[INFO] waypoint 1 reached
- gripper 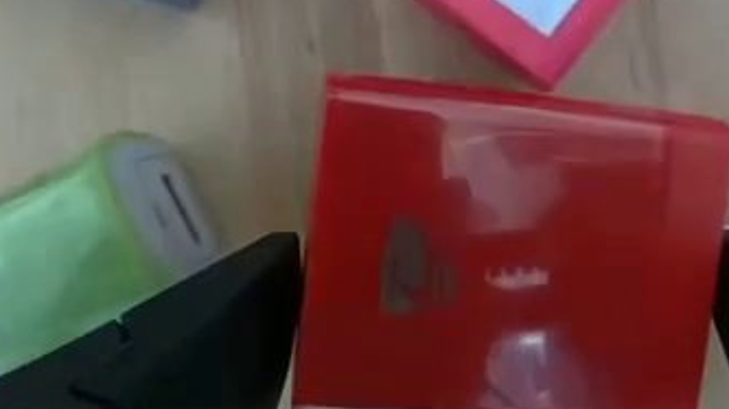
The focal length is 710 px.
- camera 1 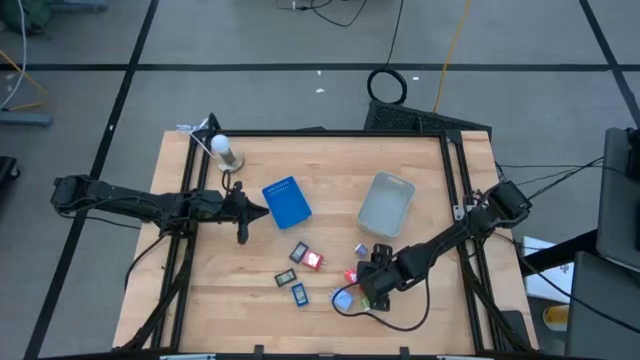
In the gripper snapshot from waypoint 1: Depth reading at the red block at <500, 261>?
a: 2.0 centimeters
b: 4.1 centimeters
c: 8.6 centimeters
c
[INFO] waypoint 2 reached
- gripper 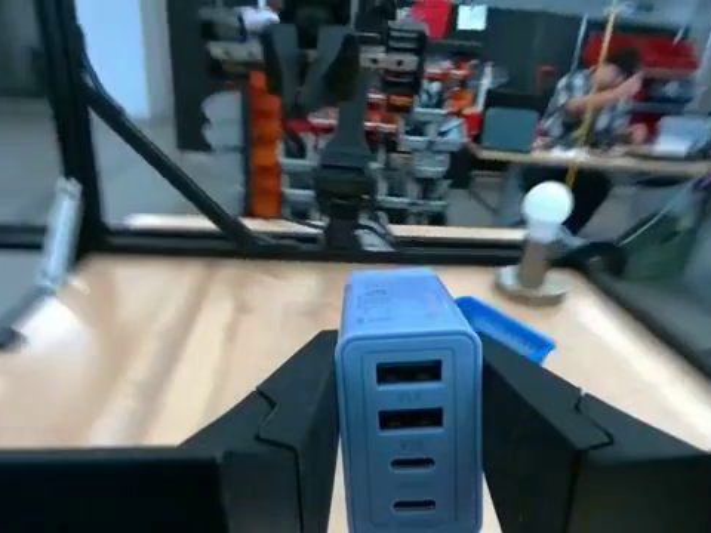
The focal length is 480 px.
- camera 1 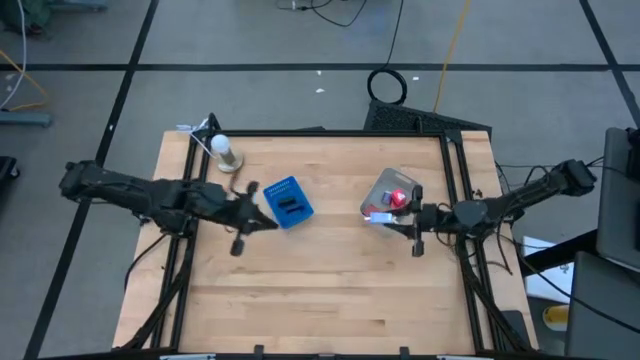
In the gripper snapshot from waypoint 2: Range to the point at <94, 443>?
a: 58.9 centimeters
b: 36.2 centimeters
b
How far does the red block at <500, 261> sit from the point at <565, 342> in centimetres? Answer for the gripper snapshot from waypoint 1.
1.3 centimeters.
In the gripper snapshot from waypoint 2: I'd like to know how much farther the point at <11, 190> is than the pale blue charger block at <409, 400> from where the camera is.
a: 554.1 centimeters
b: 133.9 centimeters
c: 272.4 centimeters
c
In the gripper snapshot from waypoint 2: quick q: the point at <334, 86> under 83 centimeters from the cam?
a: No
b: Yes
b
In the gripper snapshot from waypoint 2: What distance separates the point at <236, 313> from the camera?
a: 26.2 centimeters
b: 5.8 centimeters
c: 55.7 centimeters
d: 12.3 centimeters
c
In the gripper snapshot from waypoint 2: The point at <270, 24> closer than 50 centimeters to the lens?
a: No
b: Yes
b
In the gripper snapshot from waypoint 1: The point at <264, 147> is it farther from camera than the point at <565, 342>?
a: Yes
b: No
a
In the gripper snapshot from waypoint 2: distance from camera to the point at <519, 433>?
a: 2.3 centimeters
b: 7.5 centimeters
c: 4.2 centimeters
b
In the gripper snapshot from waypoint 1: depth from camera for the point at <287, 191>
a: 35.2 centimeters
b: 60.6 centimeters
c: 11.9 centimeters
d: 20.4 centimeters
c
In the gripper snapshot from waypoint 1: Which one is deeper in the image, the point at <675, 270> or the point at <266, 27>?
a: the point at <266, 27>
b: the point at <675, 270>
a
